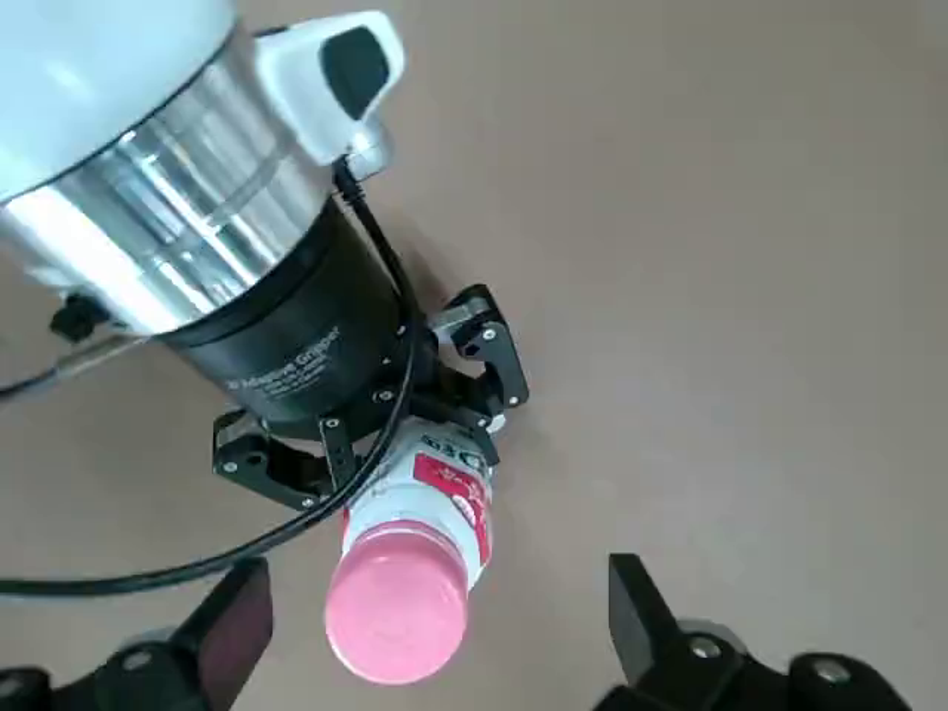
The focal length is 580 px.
Is the red-pink label located at 462,488 less than 0.04 metres away from the gripper tips or not? Write 1 for yes and 0 for no.
0
Given the gripper's current pointing direction, how far ahead of the fingertips is the bottle located at 416,539?
0.018 metres
Where's the pink cap relative to the claw, left or right?
left
